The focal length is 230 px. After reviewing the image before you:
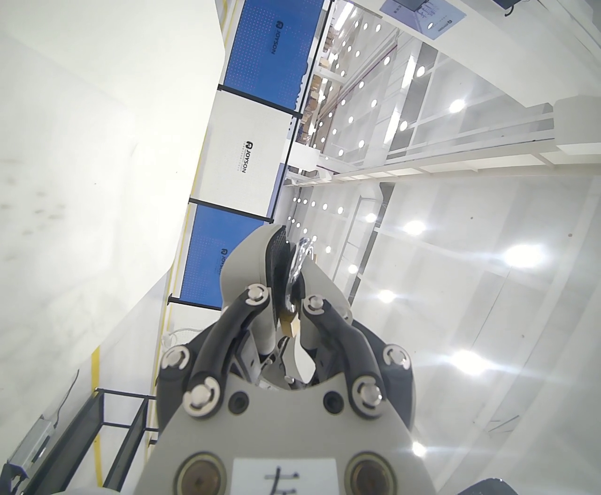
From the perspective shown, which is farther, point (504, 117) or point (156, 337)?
point (504, 117)

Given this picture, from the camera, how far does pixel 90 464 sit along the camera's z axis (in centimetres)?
183.6

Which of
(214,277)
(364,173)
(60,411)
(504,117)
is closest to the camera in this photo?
(60,411)

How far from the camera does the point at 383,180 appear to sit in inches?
296.99

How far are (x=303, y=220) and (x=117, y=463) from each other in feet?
34.657

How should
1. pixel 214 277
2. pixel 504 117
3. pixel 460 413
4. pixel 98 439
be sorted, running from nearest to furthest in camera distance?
pixel 98 439 < pixel 214 277 < pixel 504 117 < pixel 460 413

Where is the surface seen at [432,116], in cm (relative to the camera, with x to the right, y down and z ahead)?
(374.2, -353.3, 578.0)

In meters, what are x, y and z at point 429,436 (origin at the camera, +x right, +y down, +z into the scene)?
(3.619, 4.991, 5.522)

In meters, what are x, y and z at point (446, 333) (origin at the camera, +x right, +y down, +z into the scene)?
(3.878, 2.162, 5.468)

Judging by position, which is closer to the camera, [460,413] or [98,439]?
[98,439]

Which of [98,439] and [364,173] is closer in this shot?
[98,439]

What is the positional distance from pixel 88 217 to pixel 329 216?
397.98 inches

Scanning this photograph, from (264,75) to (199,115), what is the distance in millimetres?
2956

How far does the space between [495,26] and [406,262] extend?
18.537 feet

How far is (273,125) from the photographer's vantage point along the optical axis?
298.3 cm

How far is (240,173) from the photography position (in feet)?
10.167

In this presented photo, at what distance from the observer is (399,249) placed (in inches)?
272.60

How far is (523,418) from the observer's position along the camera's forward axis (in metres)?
4.125

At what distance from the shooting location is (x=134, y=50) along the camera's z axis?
0.215 metres

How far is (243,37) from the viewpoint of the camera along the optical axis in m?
2.571

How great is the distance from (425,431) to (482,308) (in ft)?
12.259

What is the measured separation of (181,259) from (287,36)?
130.22 inches

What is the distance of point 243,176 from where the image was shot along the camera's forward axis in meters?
3.113
